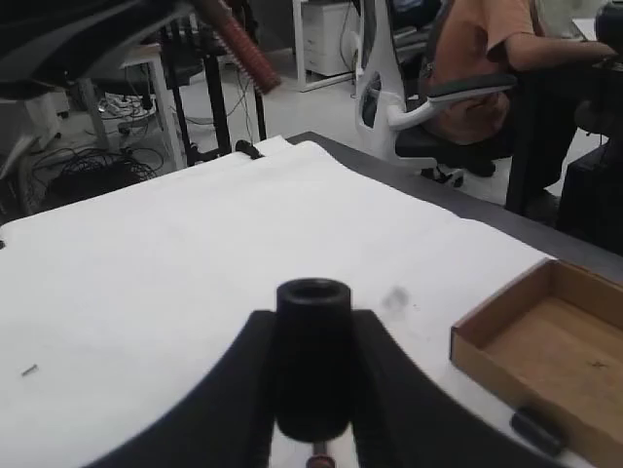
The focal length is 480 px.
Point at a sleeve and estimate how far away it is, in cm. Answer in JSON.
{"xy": [507, 17], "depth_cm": 130.4}
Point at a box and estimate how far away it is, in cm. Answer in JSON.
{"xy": [541, 345], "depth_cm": 42.9}
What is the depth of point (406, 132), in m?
1.62
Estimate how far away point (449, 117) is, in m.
1.52
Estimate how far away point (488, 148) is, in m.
1.60
